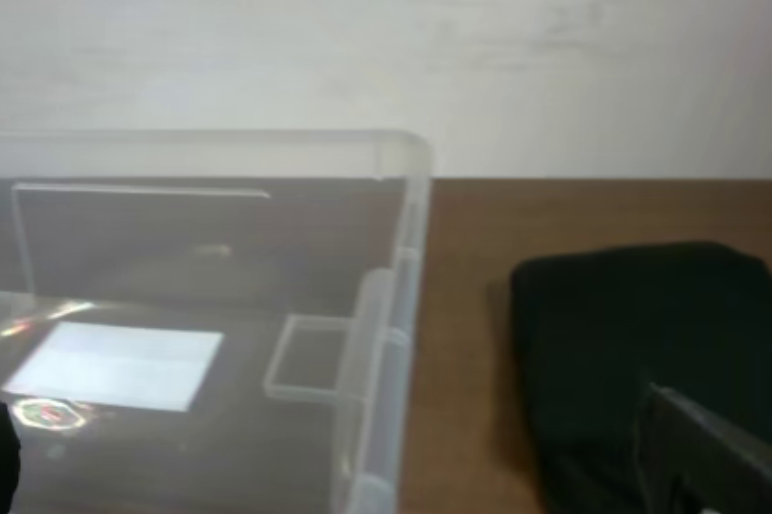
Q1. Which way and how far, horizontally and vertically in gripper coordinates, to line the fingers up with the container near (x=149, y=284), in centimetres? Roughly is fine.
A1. left 11 cm / down 16 cm

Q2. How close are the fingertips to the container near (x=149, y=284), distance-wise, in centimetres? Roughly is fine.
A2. around 36 cm

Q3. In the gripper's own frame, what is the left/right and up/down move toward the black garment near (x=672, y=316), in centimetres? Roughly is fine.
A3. right 21 cm / down 13 cm

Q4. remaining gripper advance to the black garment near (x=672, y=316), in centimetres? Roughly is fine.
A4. around 21 cm

